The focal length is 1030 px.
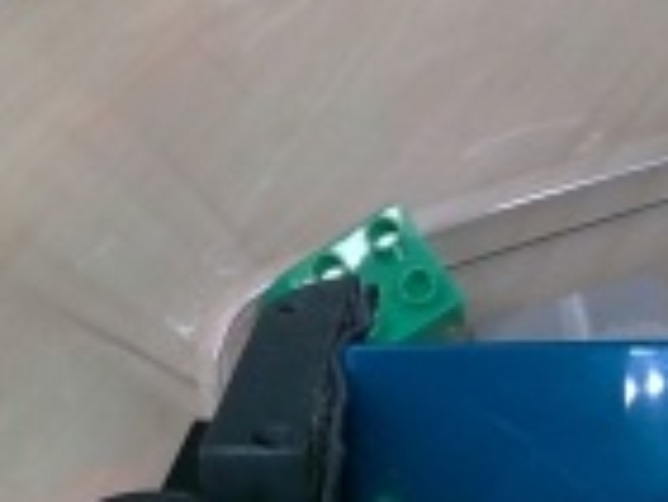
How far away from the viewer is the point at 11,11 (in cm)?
17.8

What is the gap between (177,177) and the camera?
23.4 centimetres

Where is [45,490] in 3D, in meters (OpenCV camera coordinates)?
(-0.050, 0.042, 0.183)

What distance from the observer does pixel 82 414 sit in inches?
8.20

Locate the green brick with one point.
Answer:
(390,272)

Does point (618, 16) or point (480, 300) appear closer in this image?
point (618, 16)

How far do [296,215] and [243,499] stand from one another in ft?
0.623

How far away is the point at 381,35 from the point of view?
0.695ft

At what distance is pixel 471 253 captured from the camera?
0.895ft

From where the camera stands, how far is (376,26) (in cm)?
20.9

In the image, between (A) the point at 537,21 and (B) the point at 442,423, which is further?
(A) the point at 537,21

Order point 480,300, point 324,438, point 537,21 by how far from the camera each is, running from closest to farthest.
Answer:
point 324,438
point 537,21
point 480,300

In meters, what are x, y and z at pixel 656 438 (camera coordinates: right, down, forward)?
(0.028, 0.016, 0.086)

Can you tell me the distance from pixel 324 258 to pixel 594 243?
0.236ft

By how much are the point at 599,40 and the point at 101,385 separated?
132mm

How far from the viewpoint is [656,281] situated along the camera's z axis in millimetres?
262

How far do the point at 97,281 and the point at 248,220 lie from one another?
44 millimetres

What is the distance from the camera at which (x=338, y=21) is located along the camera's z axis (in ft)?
0.671
